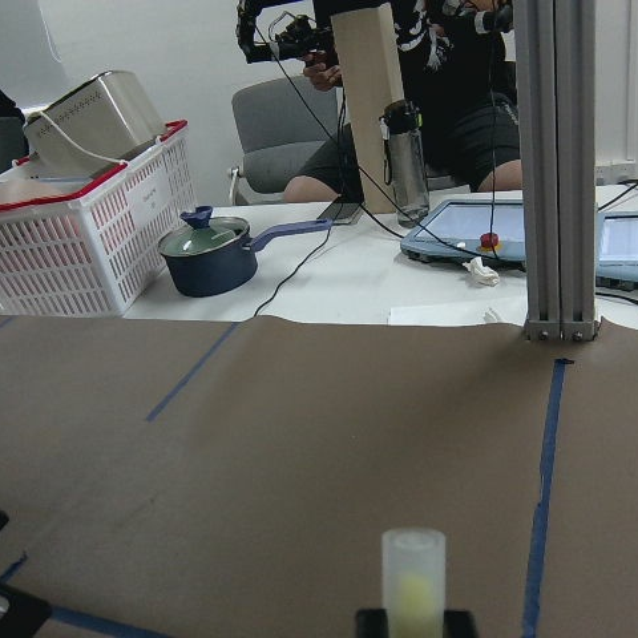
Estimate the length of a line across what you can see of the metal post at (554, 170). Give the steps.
True span ~ 5.8 cm
Opposite edges: (523, 171), (594, 170)
Span in pixels = sqrt((594 - 523)**2 + (171 - 170)**2) = 71 px
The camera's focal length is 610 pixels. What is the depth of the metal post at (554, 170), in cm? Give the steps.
Distance from the camera = focal length * true span / span in pixels = 610 * 5.8 / 71 = 49.8 cm
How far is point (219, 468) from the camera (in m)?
0.556
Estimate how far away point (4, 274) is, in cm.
104.9
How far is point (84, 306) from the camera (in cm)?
108.0
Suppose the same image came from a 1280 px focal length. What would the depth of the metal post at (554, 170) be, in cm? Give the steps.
Distance from the camera = focal length * true span / span in pixels = 1280 * 5.8 / 71 = 104.6 cm
